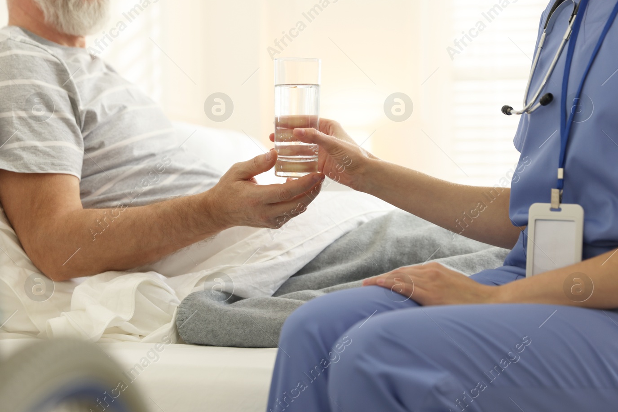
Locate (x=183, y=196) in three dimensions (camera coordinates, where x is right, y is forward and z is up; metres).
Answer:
(-0.27, 1.21, 0.02)

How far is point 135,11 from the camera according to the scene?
102 inches

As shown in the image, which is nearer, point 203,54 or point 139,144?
point 139,144

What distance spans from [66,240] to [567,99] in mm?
929

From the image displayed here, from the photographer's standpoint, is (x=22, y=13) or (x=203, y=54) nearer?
(x=22, y=13)

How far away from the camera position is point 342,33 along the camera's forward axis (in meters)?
3.30

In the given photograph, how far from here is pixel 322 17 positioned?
130 inches

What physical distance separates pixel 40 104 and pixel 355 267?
0.76 m

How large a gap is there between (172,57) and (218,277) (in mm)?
2027

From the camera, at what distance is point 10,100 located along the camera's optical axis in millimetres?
1128

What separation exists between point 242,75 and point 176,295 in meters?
2.23

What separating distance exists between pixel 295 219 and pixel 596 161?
0.80 meters

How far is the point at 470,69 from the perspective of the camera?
3252 millimetres

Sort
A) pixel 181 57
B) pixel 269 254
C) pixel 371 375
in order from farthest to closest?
pixel 181 57 → pixel 269 254 → pixel 371 375

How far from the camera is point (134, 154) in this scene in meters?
1.30

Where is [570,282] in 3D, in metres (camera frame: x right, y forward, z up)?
(0.32, 0.67, -0.09)

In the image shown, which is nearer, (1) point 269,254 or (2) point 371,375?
(2) point 371,375

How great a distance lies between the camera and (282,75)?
3.05 feet

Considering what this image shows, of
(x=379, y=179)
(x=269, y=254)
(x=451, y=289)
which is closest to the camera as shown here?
(x=451, y=289)

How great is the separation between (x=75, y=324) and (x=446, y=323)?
0.70 metres

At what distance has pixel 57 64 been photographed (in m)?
1.24

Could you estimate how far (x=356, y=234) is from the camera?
139 centimetres

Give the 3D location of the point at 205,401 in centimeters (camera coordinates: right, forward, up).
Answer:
(-16, 86, -30)
